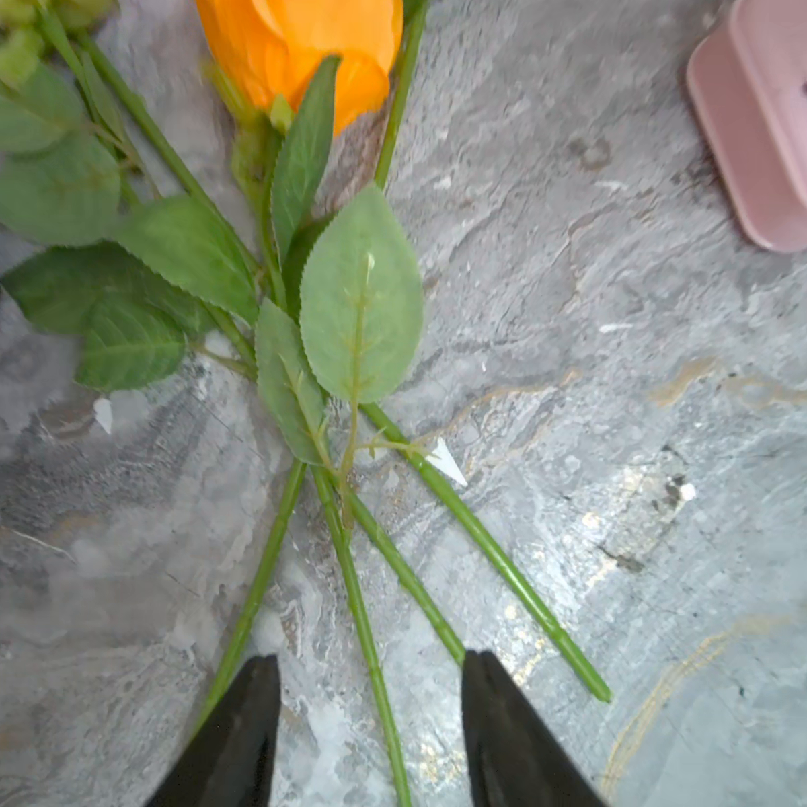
the tall orange rose @ (271, 40) offset from fingertips along pointing direction - 9 centimetres
forward distance from the jaw tips along the approach axis to the green stem @ (321, 472) - 8 centimetres
the green stem @ (321, 472) lateral position vs fingertips - 2 centimetres left
the tall orange rose @ (271, 40) sideways correction - 3 centimetres left
